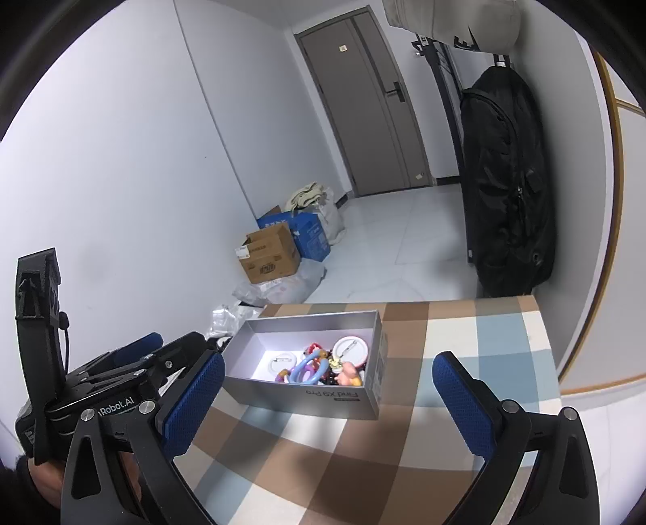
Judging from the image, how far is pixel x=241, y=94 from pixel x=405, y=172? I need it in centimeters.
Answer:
168.0 cm
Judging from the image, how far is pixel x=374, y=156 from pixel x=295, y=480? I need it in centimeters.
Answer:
257.2 cm
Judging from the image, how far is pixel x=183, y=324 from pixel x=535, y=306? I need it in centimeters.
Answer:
119.0 cm
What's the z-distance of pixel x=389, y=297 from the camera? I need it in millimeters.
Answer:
1042 mm
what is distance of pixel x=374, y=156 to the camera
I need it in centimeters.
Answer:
225.7 cm
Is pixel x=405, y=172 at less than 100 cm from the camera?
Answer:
no
